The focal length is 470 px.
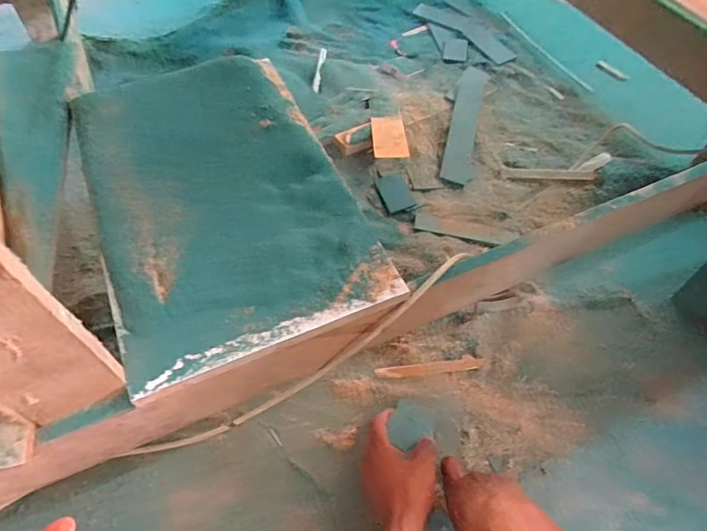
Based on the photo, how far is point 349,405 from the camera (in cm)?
62.7

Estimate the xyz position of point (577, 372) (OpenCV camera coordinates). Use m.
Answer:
(0.319, 0.152, 0.666)

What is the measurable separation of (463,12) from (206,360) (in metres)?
1.053

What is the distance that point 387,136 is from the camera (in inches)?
31.53

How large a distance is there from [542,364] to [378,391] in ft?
0.795

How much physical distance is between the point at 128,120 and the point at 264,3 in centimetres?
64.0

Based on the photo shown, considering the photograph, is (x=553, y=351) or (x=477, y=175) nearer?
(x=553, y=351)

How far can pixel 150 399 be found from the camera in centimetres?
42.8

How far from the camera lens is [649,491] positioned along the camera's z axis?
57.6cm

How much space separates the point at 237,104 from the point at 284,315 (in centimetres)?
30.0

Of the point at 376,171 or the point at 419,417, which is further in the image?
the point at 376,171

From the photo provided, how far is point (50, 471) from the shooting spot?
470 millimetres

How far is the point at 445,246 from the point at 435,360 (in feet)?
0.580

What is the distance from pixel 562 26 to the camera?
1124 mm

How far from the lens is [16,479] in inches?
17.92

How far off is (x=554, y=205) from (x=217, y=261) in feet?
2.011

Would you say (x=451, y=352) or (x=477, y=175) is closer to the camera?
(x=451, y=352)

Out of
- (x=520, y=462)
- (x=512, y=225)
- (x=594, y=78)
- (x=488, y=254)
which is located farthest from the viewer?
(x=594, y=78)

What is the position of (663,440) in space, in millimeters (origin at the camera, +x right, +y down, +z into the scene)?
(403, 227, 607)

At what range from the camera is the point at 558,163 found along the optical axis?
2.930ft

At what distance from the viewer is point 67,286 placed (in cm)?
70.0

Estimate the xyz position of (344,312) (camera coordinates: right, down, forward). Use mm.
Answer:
(-9, 48, 474)

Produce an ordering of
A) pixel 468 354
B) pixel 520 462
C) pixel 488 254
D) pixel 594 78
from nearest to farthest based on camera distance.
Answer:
pixel 488 254
pixel 520 462
pixel 468 354
pixel 594 78
